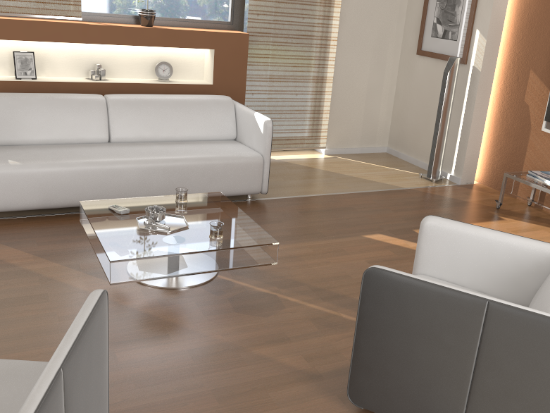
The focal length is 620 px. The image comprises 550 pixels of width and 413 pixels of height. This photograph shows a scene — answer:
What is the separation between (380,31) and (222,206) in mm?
3405

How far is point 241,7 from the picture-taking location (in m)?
5.92

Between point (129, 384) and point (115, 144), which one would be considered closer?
point (129, 384)

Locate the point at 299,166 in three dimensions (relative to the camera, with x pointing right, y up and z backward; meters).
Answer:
(0.24, 0.39, -6.06)

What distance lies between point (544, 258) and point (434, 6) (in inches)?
159

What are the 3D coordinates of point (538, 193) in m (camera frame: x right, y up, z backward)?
(2.22, 0.11, -5.18)

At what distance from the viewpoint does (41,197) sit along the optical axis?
13.8 ft

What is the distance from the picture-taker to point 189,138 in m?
5.13

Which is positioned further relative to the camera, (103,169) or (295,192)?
(295,192)

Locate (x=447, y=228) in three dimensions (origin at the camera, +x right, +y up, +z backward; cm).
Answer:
(80, -10, -286)

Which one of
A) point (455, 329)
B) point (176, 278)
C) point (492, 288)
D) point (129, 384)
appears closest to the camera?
point (455, 329)

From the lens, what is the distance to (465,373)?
2.22 meters

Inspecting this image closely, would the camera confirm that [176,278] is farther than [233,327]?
Yes

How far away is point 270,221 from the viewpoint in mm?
4558

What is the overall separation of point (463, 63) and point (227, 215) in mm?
3155

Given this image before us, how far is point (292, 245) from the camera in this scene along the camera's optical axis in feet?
13.7

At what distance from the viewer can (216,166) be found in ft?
15.4

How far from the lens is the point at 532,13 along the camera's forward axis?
17.4 feet

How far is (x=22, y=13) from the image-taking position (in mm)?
4961

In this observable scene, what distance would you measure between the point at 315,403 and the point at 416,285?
2.34ft

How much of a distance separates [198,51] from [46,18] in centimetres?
132

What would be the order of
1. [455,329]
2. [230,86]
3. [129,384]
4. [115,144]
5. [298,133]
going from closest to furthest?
1. [455,329]
2. [129,384]
3. [115,144]
4. [230,86]
5. [298,133]

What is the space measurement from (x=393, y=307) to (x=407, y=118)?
4580mm
